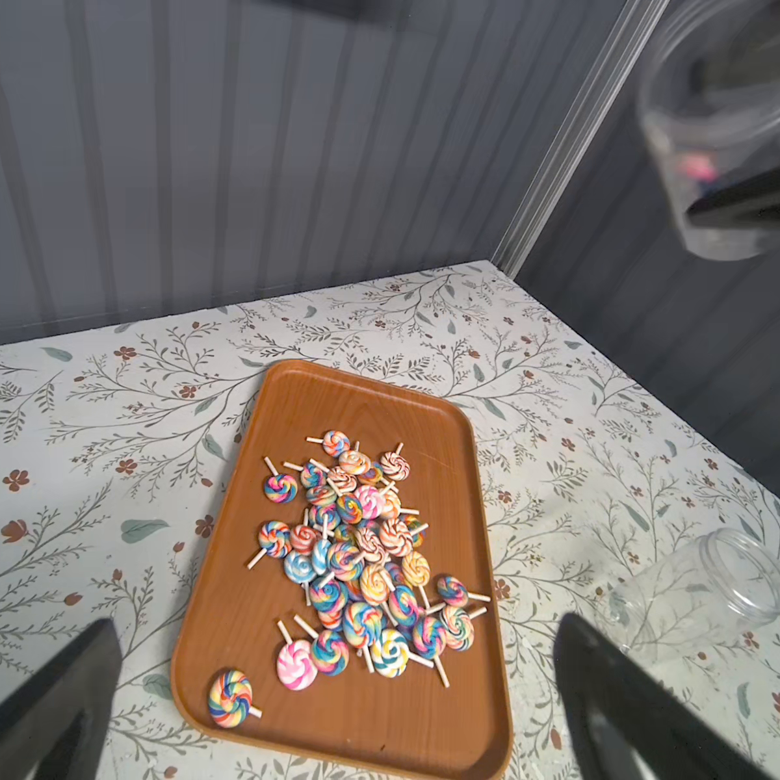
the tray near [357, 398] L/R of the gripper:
right
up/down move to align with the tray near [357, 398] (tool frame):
down: 127mm
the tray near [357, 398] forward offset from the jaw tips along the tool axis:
342mm
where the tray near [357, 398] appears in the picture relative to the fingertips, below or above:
above
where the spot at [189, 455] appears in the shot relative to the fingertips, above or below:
above
